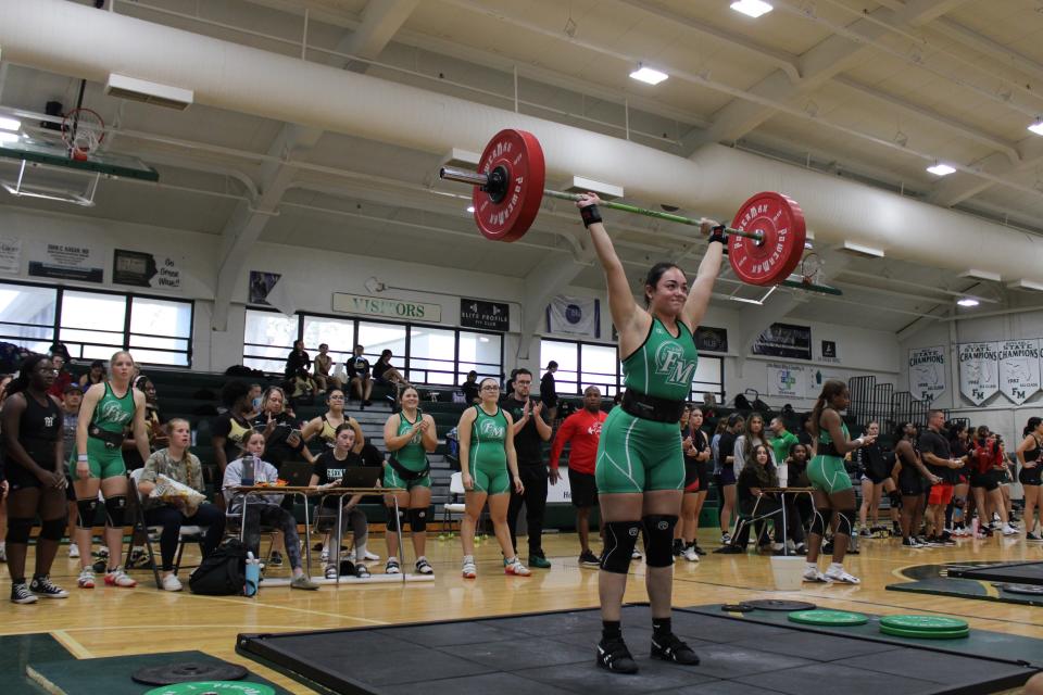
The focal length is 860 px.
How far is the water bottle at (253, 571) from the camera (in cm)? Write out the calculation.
Opposite edges: (251, 552), (249, 597)
Physical size ≈ 26.8 cm
Apparent size = sqrt((251 - 249)^2 + (597 - 552)^2) = 45 px
Depth = focal length * physical size / apparent size = 860 * 26.8 / 45 = 512.2 cm
